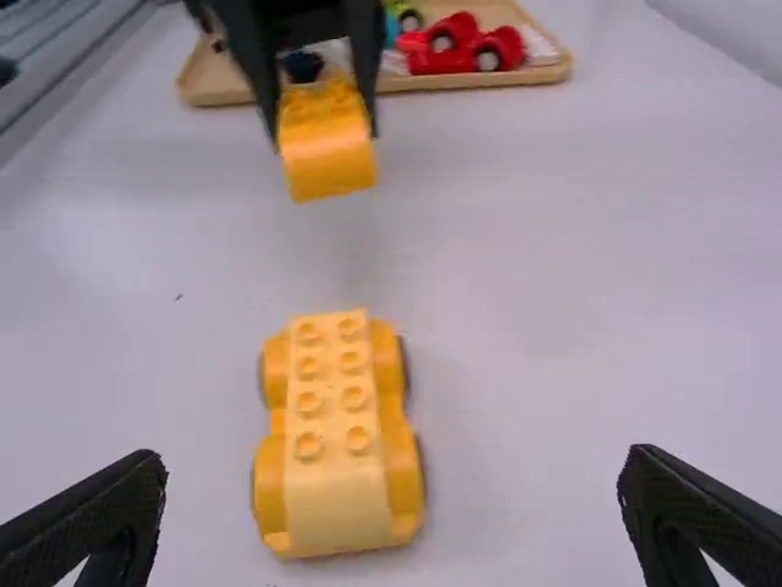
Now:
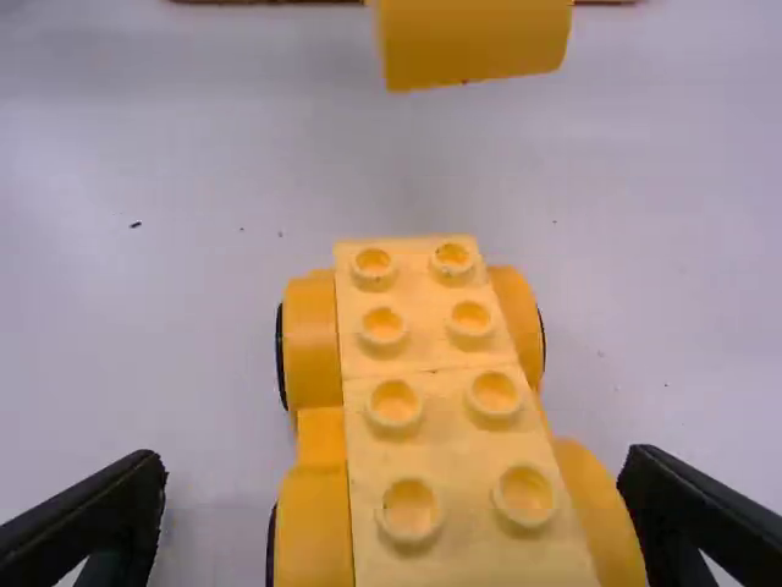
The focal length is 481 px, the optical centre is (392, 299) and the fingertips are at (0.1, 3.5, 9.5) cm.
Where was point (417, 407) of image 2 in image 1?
[318, 403]
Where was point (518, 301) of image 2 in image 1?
[385, 352]
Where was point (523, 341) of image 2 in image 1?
[384, 370]
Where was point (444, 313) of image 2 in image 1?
[338, 357]
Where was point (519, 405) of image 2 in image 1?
[365, 400]
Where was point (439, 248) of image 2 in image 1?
[341, 321]
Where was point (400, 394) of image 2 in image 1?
[311, 397]
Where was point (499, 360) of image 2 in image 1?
[360, 379]
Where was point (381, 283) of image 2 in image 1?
[309, 342]
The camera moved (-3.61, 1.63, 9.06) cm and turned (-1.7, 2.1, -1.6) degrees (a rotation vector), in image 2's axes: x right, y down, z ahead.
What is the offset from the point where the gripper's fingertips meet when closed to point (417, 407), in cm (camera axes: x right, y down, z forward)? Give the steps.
Same point in image 1: (318, 403)
Lens distortion: small
Corrected for the turn = (318, 403) rotated by (1.7, -2.1, 1.6) degrees = (298, 386)
Shift in x = 298 - 417 = -119 px
Pixels from centre = 298 - 392 = -94 px
Depth = (focal length * move right - pixels from centre * move ahead) / shift = (481 * (-3.61) - (-94) * 9.06) / (-119) = (-1736.41 - (-851.64)) / (-119) = -884.77 / (-119) = 7.4 cm
Right of the camera = (x - centre x) * depth / focal length = (417 - 392) * 7.4 / 481 = 0.4 cm
Down from the camera = (y - centre y) * depth / focal length = (407 - 299) * 7.4 / 481 = 1.7 cm
Offset = (right, down, depth) - fingertips = (0.4, 1.7, 7.4) - (0.1, 3.5, 9.5) = (0.3, -1.8, -2.1) cm
Between the fingers? no
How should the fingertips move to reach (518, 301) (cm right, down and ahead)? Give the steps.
Same point in image 1: (385, 352)
Lens distortion: small
Corrected for the turn = (385, 352) rotated by (1.7, -2.1, 1.6) degrees = (366, 337)
Shift in x = 366 - 518 = -152 px
Pixels from centre = 366 - 392 = -26 px
Depth = (focal length * move right - pixels from centre * move ahead) / shift = (481 * (-3.61) - (-26) * 9.06) / (-152) = (-1736.41 - (-235.56)) / (-152) = -1500.85 / (-152) = 9.9 cm
Right of the camera = (x - centre x) * depth / focal length = (518 - 392) * 9.9 / 481 = 2.6 cm
Down from the camera = (y - centre y) * depth / focal length = (301 - 299) * 9.9 / 481 = 0.0 cm
Offset = (right, down, depth) - fingertips = (2.6, 0.0, 9.9) - (0.1, 3.5, 9.5) = (2.5, -3.5, 0.4) cm
Between the fingers? no
